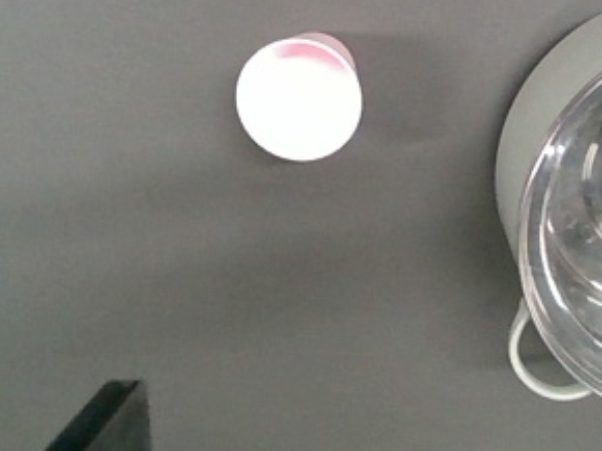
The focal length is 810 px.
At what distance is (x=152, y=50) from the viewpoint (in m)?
0.573

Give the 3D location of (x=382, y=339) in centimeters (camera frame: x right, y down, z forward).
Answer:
(6.5, 8.7, 63.5)

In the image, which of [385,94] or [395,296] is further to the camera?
[395,296]

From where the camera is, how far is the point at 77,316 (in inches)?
25.99

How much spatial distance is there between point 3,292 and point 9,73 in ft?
0.562

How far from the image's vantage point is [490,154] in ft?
1.866

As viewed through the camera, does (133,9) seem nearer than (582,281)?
No

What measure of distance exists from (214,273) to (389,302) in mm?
134

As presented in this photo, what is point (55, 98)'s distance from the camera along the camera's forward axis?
0.596 meters

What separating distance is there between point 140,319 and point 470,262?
0.843ft

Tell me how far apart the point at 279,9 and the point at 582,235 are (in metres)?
0.255

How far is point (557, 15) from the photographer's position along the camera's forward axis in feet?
1.722

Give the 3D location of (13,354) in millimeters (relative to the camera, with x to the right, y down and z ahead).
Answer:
(-220, 97, 679)

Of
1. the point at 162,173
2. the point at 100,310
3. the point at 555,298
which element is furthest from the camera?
the point at 100,310

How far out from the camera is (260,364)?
656 mm

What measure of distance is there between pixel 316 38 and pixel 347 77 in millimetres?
59

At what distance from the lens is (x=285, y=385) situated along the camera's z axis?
660 millimetres

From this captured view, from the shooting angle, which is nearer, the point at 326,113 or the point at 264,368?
the point at 326,113

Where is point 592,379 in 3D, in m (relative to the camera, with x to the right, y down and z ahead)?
(0.173, 0.092, 0.470)

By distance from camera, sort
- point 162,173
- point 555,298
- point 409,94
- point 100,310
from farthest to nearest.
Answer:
point 100,310, point 162,173, point 409,94, point 555,298

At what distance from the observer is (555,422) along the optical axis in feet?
2.112

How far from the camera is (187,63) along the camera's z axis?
57.3cm

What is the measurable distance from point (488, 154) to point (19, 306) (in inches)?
14.82
